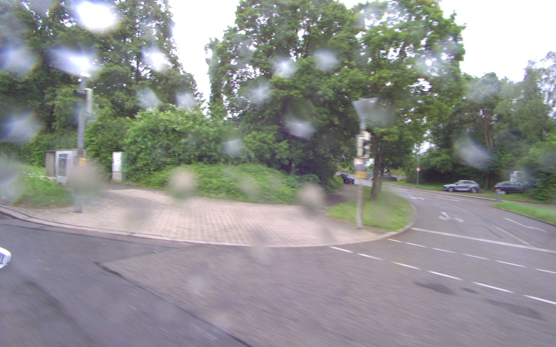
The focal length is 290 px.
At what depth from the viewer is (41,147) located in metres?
18.7

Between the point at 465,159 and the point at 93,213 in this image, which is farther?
the point at 465,159

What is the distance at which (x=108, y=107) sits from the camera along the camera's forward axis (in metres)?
17.4

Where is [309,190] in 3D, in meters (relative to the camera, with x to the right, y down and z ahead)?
(1.86, 0.57, 17.53)

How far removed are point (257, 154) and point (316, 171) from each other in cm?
727

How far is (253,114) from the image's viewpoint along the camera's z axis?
687 inches

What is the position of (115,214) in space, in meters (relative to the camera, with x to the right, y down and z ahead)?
(-4.22, 0.81, 7.35)

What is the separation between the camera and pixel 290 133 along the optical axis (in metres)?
19.6

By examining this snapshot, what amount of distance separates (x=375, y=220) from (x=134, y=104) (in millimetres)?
15771

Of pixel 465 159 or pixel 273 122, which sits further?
pixel 465 159

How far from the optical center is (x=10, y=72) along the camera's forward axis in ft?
63.1

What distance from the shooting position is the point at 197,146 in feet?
45.9

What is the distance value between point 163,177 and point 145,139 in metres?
2.14

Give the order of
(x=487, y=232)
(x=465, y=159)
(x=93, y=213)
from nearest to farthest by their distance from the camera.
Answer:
(x=93, y=213)
(x=487, y=232)
(x=465, y=159)

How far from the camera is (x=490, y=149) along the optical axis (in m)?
41.4

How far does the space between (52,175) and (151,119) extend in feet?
19.4

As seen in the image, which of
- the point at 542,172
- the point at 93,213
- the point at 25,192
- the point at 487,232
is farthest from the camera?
the point at 542,172

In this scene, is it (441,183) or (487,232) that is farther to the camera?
(441,183)

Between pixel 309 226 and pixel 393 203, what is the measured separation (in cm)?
1330

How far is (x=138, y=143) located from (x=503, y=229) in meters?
17.5

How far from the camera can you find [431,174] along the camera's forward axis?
171ft

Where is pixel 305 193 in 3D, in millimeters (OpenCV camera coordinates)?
(1596, 694, 17332)

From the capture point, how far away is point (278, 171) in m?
18.7
